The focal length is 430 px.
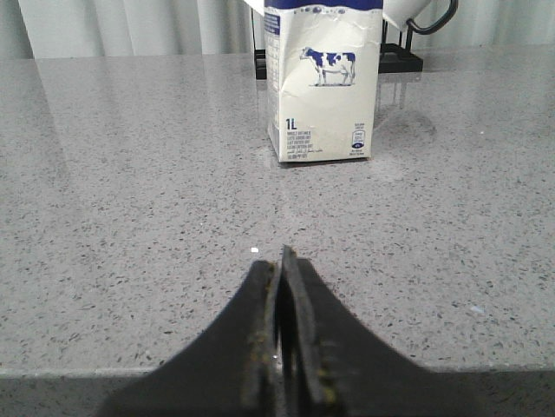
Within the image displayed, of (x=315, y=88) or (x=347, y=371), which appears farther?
(x=315, y=88)

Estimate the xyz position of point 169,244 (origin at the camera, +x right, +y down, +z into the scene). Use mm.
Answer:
(-62, 30, 243)

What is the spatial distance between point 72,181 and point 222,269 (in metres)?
0.164

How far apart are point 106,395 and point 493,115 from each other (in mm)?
400

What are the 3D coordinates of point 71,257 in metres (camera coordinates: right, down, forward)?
(-0.113, 0.036, 0.236)

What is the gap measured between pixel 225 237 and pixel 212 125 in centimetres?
19.4

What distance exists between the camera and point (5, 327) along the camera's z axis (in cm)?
19.2

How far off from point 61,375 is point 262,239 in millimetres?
116

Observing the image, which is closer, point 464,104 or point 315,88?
point 315,88

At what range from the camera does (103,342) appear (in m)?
0.182

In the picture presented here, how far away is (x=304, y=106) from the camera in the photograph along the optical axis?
0.998 feet

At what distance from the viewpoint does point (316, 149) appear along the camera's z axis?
0.322 metres

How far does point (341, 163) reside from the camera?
13.02 inches

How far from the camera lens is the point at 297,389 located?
0.086 metres

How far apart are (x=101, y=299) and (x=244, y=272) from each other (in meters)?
0.069

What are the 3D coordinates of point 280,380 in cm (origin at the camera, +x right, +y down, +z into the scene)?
(0.1, 6.9, 15.7)

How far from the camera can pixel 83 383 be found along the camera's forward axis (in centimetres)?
17.0

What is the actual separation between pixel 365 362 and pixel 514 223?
0.226 metres

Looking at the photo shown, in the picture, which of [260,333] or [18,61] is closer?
[260,333]

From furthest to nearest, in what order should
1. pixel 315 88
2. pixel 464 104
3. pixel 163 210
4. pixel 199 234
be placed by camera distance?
pixel 464 104, pixel 315 88, pixel 163 210, pixel 199 234

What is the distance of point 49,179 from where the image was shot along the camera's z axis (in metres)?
0.321

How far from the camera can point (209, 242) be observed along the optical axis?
0.800ft

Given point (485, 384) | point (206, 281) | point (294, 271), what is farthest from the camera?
point (206, 281)
